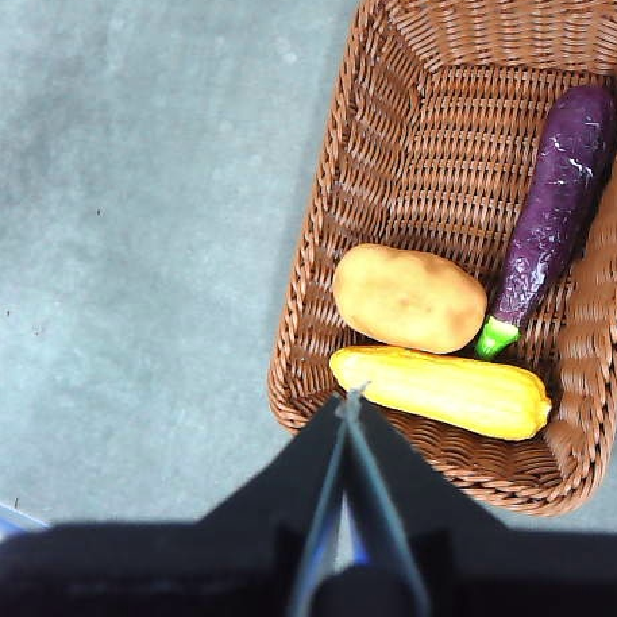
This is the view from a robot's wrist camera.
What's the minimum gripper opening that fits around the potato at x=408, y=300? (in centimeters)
5 cm
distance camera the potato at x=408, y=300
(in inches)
13 in
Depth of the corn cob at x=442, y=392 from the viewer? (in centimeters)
34 cm
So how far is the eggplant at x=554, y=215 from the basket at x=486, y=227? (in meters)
0.05 m
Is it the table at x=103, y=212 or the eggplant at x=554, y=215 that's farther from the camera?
The table
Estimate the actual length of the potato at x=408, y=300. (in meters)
0.09 m
